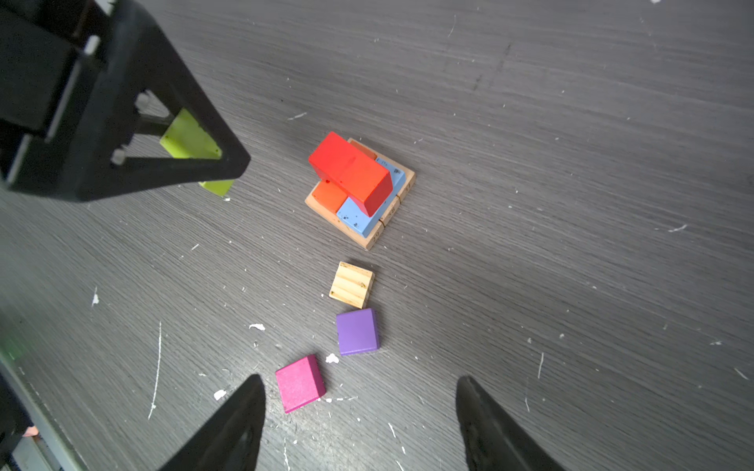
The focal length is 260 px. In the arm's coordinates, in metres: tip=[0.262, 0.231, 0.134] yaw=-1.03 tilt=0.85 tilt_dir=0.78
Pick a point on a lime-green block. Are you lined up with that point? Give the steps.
Lime-green block: at (187, 141)
Going straight down, the gripper lands at: (400, 361)
Error right in the image: about -0.101 m
Error up in the image: about 0.117 m
Image right, in the arm's axes = (cos(yaw), sin(yaw)) = (cos(-1.03), sin(-1.03)) = (0.515, -0.857)
Image up, in the arm's axes = (-sin(yaw), cos(yaw)) = (0.857, 0.515)
Move = error right * image right + error up * image up = -0.101 * (0.515, -0.857) + 0.117 * (0.857, 0.515) = (0.048, 0.147) m
Target = tip + move = (0.262, 0.231) + (0.048, 0.147) = (0.310, 0.378) m
Distance to move = sqrt(0.048^2 + 0.147^2) = 0.155 m
Lined up (within 0.02 m)? 0.155 >= 0.02, so no
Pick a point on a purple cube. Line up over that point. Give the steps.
Purple cube: at (357, 324)
Going straight down, the gripper lands at: (400, 361)
Error right in the image: about -0.030 m
Error up in the image: about 0.026 m
Image right, in the arm's axes = (cos(yaw), sin(yaw)) = (cos(-1.03), sin(-1.03)) = (0.515, -0.857)
Image up, in the arm's axes = (-sin(yaw), cos(yaw)) = (0.857, 0.515)
Move = error right * image right + error up * image up = -0.030 * (0.515, -0.857) + 0.026 * (0.857, 0.515) = (0.007, 0.039) m
Target = tip + move = (0.262, 0.231) + (0.007, 0.039) = (0.269, 0.270) m
Distance to move = sqrt(0.007^2 + 0.039^2) = 0.040 m
Lined up to begin with (within 0.02 m)? 0.040 >= 0.02, so no
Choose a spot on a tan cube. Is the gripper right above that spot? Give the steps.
Tan cube: at (352, 285)
Going straight down, the gripper lands at: (400, 361)
Error right in the image: about -0.035 m
Error up in the image: about 0.055 m
Image right, in the arm's axes = (cos(yaw), sin(yaw)) = (cos(-1.03), sin(-1.03)) = (0.515, -0.857)
Image up, in the arm's axes = (-sin(yaw), cos(yaw)) = (0.857, 0.515)
Move = error right * image right + error up * image up = -0.035 * (0.515, -0.857) + 0.055 * (0.857, 0.515) = (0.029, 0.058) m
Target = tip + move = (0.262, 0.231) + (0.029, 0.058) = (0.291, 0.289) m
Distance to move = sqrt(0.029^2 + 0.058^2) = 0.065 m
Lined up (within 0.02 m)? 0.065 >= 0.02, so no
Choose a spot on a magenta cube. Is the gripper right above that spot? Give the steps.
Magenta cube: at (299, 378)
Going straight down, the gripper lands at: (400, 361)
Error right in the image: about -0.076 m
Error up in the image: about -0.010 m
Image right, in the arm's axes = (cos(yaw), sin(yaw)) = (cos(-1.03), sin(-1.03)) = (0.515, -0.857)
Image up, in the arm's axes = (-sin(yaw), cos(yaw)) = (0.857, 0.515)
Move = error right * image right + error up * image up = -0.076 * (0.515, -0.857) + (-0.010) * (0.857, 0.515) = (-0.048, 0.060) m
Target = tip + move = (0.262, 0.231) + (-0.048, 0.060) = (0.214, 0.291) m
Distance to move = sqrt((-0.048)^2 + 0.060^2) = 0.077 m
Lined up (within 0.02 m)? 0.077 >= 0.02, so no
